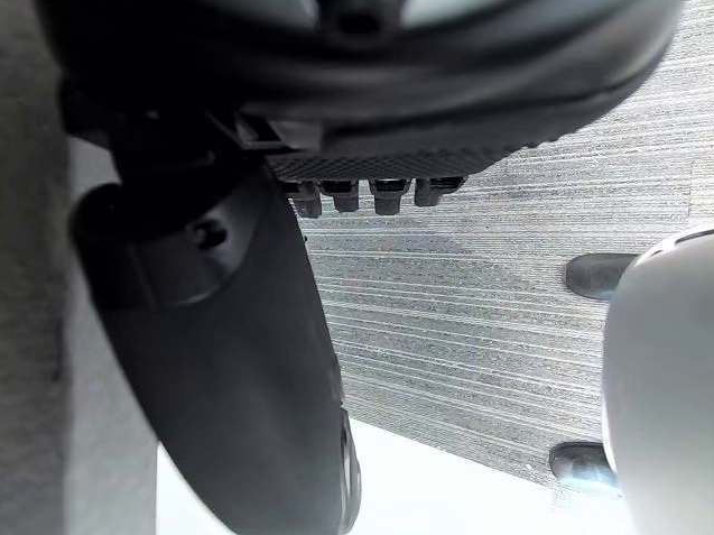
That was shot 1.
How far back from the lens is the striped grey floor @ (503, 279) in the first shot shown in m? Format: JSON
{"value_m": 0.593}

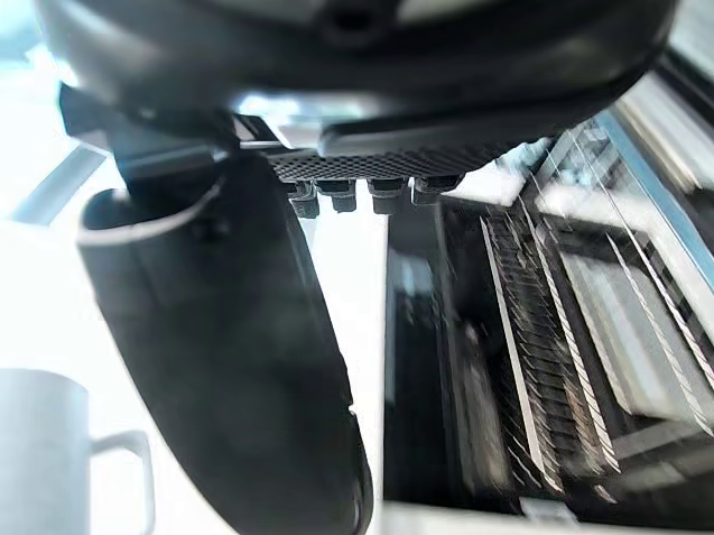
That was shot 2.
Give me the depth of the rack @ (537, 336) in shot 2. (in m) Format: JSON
{"value_m": 0.558}

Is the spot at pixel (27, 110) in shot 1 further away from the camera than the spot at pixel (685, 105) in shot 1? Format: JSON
{"value": false}

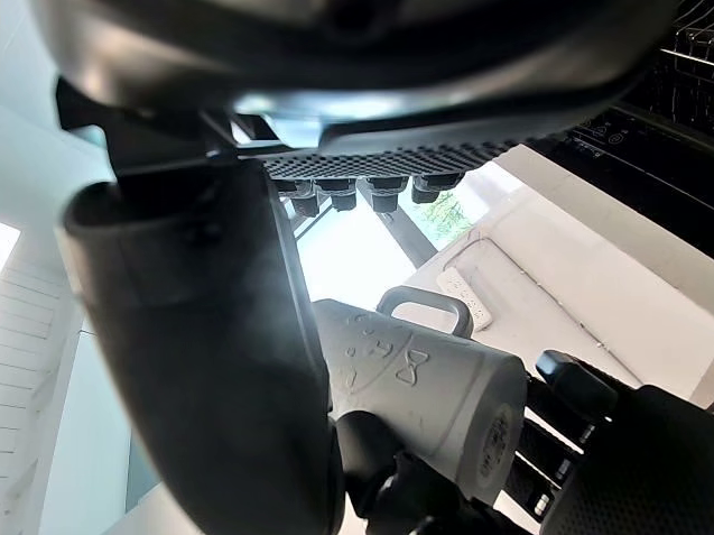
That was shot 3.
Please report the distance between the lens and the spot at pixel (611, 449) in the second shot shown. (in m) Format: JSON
{"value_m": 0.439}

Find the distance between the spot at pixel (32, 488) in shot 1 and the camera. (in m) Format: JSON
{"value_m": 0.087}

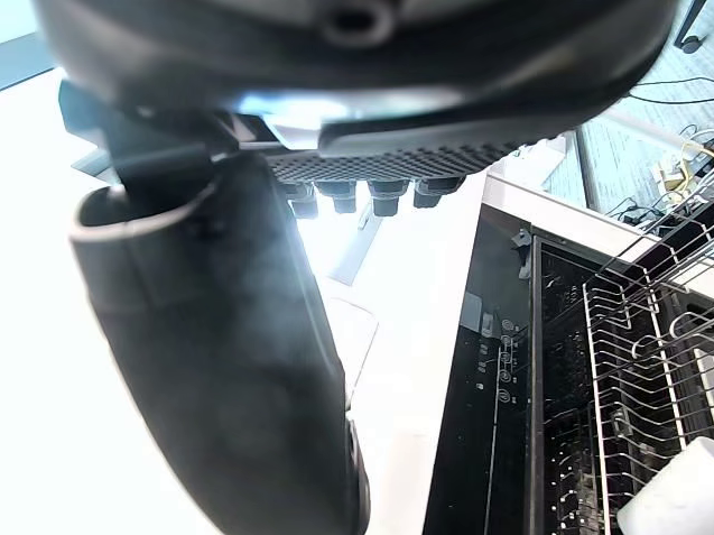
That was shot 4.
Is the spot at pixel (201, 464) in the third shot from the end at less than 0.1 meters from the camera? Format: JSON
{"value": true}

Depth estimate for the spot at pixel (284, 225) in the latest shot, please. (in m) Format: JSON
{"value_m": 0.059}

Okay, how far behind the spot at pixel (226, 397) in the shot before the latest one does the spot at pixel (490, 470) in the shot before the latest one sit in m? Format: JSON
{"value_m": 0.068}

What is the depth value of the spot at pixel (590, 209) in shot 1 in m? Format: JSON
{"value_m": 0.523}

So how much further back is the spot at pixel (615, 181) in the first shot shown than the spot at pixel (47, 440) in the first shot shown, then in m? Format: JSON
{"value_m": 0.416}

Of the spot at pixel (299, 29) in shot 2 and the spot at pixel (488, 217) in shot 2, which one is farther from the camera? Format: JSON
{"value": "spot at pixel (488, 217) in shot 2"}

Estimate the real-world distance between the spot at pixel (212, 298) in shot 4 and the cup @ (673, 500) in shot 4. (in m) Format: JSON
{"value_m": 0.441}

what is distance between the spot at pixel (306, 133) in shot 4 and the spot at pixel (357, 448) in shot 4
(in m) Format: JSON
{"value_m": 0.072}

